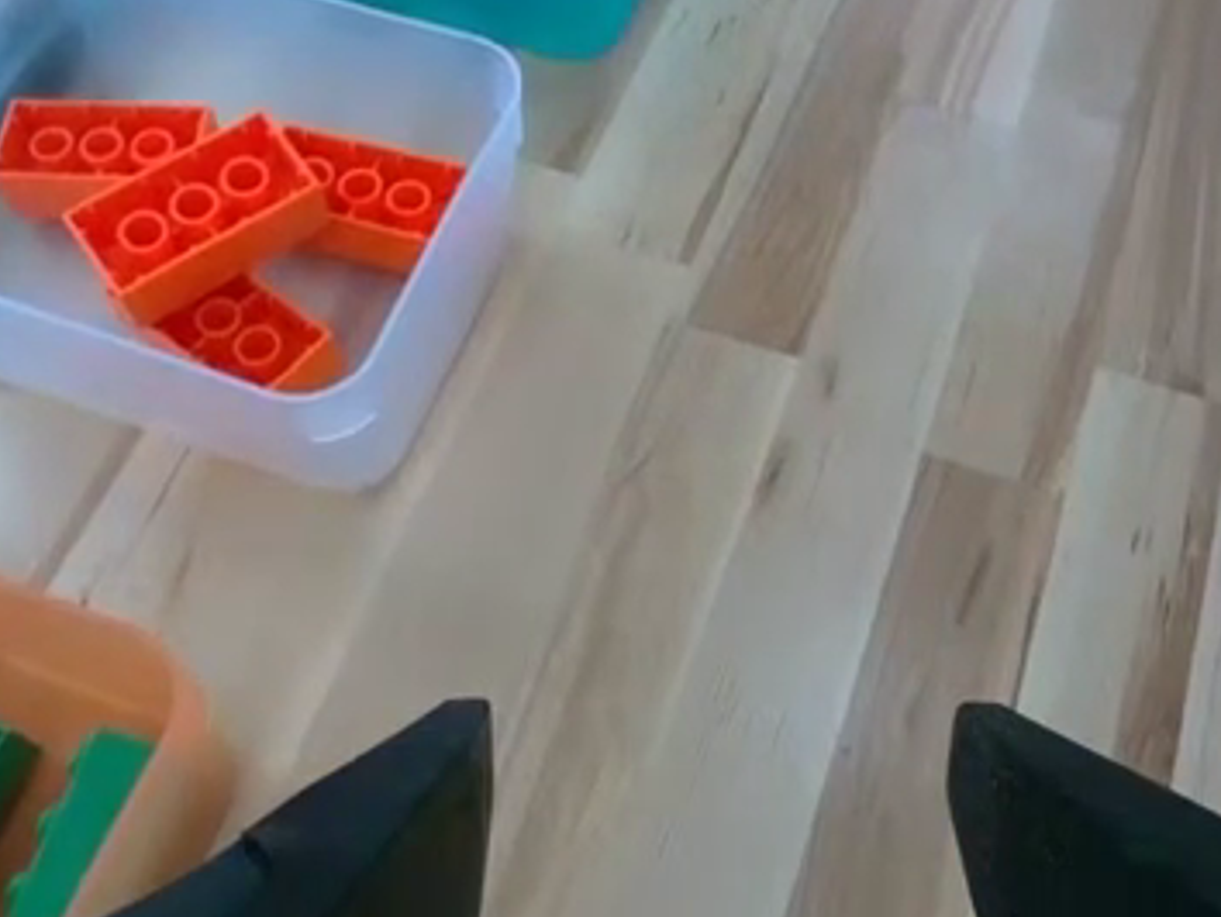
Quick question, how long is the orange block located at [222, 208]? Roughly is fine. Write numbers in words.
Six centimetres.

How far away does the red-orange block located at [391, 187] sit from the point where this was shot? Roughly is fine. Write numbers in words.
Thirty-four centimetres.

Before I do anything, I need to know how wide the orange block located at [222, 208] is. Roughly is fine. Write numbers in words.
Four centimetres.

What is the Euclidean distance between the orange block located at [222, 208] and the red-orange block located at [391, 187]? Roughly is fine. Write numbers in words.
Five centimetres.

